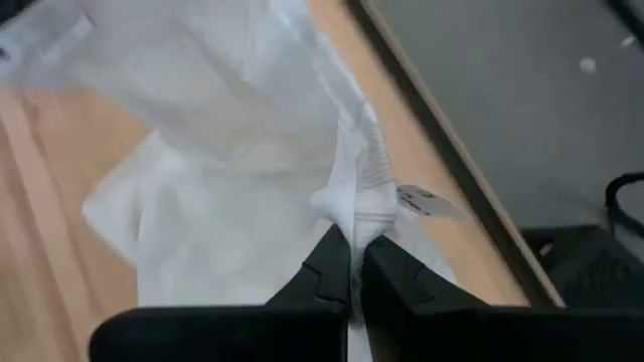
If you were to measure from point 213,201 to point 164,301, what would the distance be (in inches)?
5.62

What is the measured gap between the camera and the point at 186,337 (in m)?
0.035

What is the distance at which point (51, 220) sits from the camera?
1.505 feet

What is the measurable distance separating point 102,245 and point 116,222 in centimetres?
3.7

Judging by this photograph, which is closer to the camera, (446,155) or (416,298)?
(416,298)

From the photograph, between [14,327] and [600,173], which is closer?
[14,327]

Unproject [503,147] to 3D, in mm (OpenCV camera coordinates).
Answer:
(692, -139, 1241)

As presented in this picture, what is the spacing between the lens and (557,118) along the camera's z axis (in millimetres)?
1240

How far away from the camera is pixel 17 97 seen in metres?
0.501

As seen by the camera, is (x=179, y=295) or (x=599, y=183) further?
(x=599, y=183)

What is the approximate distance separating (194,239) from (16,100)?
37.7 cm

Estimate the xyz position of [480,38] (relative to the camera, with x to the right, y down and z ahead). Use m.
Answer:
(0.650, -0.600, 1.334)

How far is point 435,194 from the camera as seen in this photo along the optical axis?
15.73 inches

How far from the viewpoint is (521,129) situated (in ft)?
4.091

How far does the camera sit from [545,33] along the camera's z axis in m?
1.310

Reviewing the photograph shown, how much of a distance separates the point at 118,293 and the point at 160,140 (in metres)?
0.213

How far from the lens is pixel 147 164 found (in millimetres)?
452

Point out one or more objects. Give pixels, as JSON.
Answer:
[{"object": "small tag", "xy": [423, 202]}]
